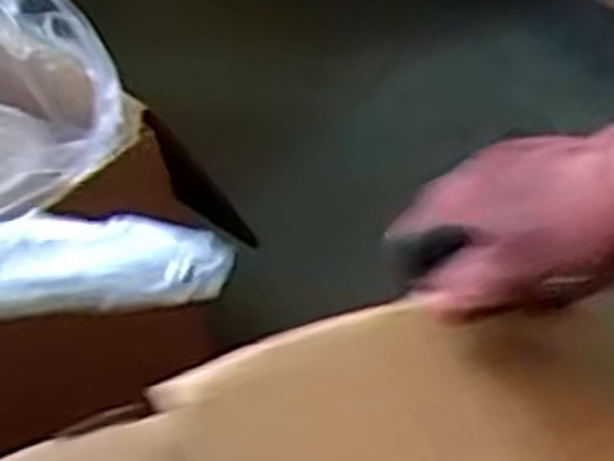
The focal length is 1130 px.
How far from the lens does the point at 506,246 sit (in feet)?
1.462

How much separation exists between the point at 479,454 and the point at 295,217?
0.618 metres

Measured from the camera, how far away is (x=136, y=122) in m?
0.622

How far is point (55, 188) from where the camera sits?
59.0 centimetres

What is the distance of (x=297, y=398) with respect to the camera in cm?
46.4

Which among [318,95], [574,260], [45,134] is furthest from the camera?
[318,95]

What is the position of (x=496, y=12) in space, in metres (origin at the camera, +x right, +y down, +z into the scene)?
(0.191, -0.219, 1.167)

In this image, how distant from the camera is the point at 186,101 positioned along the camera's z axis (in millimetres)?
1016

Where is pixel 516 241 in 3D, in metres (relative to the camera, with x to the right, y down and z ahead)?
(0.081, 0.004, 0.445)

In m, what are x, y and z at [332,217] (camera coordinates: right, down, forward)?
(0.024, -0.012, 1.078)

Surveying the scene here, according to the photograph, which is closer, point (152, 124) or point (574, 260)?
point (574, 260)

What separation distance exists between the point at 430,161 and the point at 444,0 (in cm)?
19.7

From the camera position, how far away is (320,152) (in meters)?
1.069

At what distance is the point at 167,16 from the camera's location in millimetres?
1182

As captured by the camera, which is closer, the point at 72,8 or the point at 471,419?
the point at 471,419

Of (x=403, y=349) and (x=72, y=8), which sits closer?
(x=403, y=349)

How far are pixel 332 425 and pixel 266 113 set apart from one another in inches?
24.80

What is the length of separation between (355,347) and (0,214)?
219 millimetres

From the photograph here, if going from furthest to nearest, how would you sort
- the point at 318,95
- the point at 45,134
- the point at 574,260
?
1. the point at 318,95
2. the point at 45,134
3. the point at 574,260

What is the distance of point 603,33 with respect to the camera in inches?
44.73

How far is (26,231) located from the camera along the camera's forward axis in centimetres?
55.1

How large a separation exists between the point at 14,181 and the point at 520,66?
65.3 centimetres

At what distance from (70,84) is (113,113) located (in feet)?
0.168
